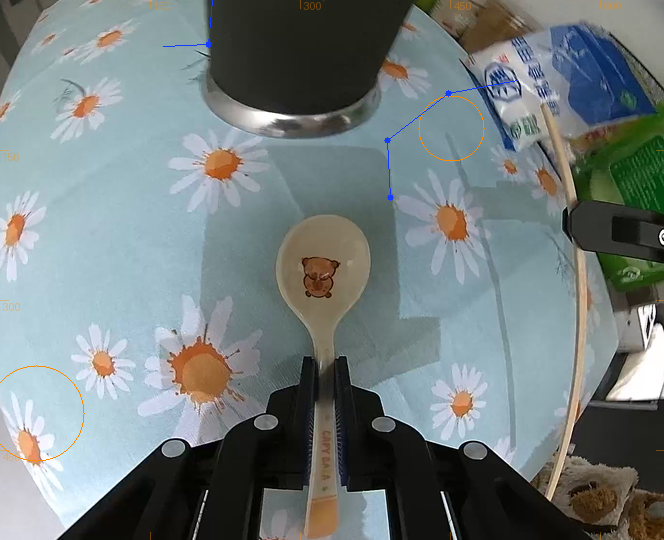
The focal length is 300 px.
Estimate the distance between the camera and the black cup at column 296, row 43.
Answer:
102 mm.
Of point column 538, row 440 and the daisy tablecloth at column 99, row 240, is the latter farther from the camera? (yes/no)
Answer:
No.
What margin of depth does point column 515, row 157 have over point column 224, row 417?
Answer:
86 mm.
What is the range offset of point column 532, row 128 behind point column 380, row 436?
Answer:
119 mm.
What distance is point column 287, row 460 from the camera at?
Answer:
65 mm.
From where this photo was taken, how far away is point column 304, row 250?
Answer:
127 mm.
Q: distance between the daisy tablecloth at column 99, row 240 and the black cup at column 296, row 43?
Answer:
134 mm.
